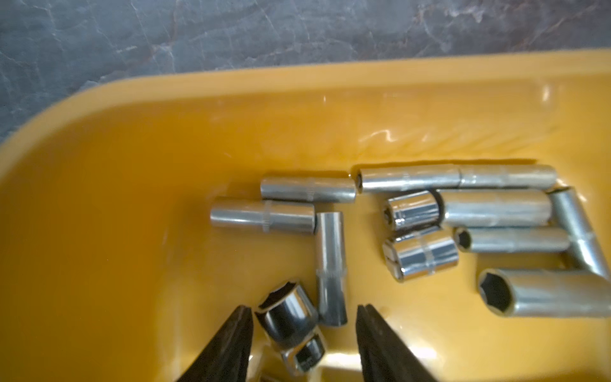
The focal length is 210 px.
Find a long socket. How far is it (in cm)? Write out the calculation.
Pixel: (266, 215)
Opposite edges: (210, 212), (314, 219)
Span in the image = sqrt((314 - 210)**2 + (219 - 212)**2) = 104 px
True span ~ 4.8 cm
Depth = focal length * true span / span in the image = 210 * 4.8 / 104 = 9.7 cm
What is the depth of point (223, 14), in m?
0.120
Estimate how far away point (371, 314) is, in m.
0.085
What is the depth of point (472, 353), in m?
0.107
